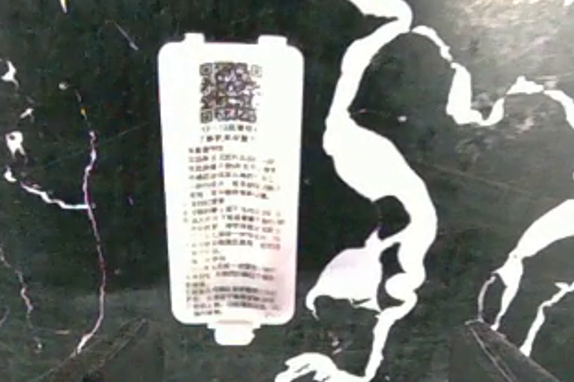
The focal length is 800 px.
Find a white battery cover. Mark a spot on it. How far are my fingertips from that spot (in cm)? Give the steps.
Where the fingertips would meet: pixel (300, 339), depth ≈ 14.9 cm
White battery cover: pixel (231, 191), depth ≈ 15.0 cm
Ahead = object depth - fingertip depth = 15.0 - 14.9 = 0.1 cm
Right of the fingertips ≈ -1.3 cm
Down from the fingertips ≈ -2.8 cm
Total distance = √(ahead² + right² + down²) = √(0.1² + (-1.3)² + (-2.8)²) = 3.1 cm
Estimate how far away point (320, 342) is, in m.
0.177
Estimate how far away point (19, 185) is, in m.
0.147
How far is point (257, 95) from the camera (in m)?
0.139
